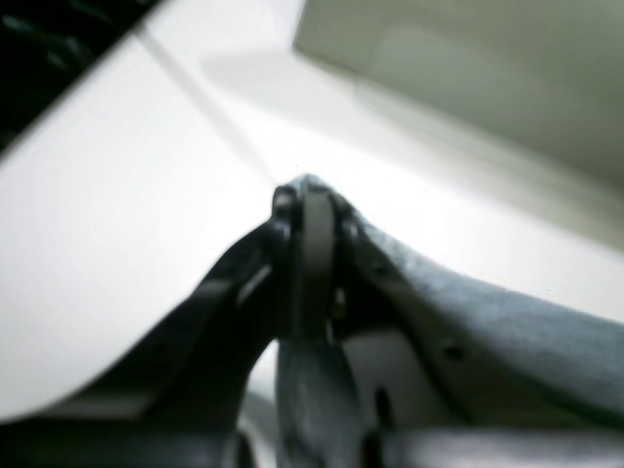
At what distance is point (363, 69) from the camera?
460mm

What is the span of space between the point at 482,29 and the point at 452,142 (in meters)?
0.13

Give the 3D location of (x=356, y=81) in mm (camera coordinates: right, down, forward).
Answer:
(59, -204, 475)

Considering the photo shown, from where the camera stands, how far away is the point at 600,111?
0.43 metres

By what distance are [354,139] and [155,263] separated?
267 millimetres

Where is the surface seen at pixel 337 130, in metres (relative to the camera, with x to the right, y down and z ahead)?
(0.030, -0.125, 0.428)

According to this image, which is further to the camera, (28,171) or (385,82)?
(385,82)

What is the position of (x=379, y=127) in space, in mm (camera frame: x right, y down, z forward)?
(85, -135, 451)

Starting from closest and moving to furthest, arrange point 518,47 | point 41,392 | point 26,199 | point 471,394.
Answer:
point 471,394
point 41,392
point 26,199
point 518,47

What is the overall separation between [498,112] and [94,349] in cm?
50.8

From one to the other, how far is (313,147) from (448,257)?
18.9 centimetres

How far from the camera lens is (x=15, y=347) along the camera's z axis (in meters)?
0.23

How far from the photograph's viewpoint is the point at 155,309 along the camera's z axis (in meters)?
0.27

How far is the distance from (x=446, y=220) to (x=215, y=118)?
0.922ft

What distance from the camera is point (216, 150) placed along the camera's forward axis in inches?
14.31

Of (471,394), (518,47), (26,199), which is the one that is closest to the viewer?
(471,394)

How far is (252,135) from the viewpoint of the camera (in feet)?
1.27

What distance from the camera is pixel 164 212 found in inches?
12.31

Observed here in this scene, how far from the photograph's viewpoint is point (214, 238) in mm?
314

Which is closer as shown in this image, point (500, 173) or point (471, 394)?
point (471, 394)

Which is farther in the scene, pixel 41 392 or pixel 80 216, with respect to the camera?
pixel 80 216

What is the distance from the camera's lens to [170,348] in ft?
0.20

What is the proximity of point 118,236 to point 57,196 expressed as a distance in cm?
6.4
